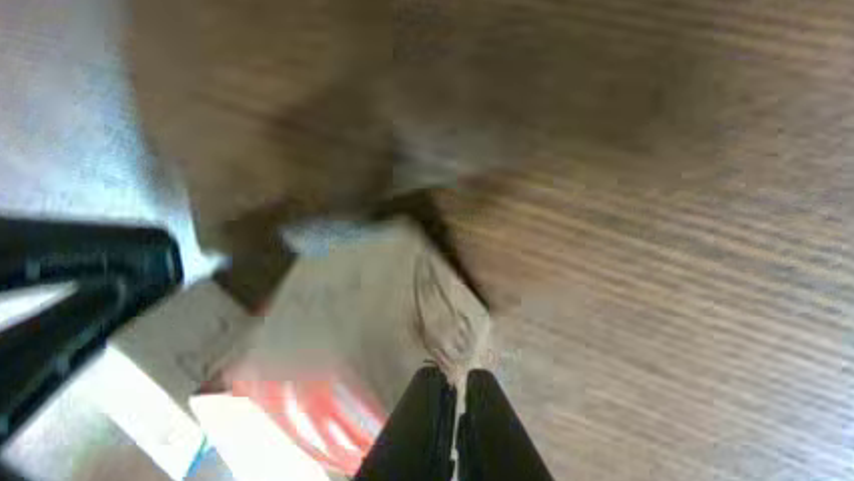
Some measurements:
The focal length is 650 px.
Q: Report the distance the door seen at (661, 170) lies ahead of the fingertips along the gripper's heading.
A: I can't see the door here.
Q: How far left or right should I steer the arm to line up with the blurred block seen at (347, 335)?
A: 1.6 cm to the left
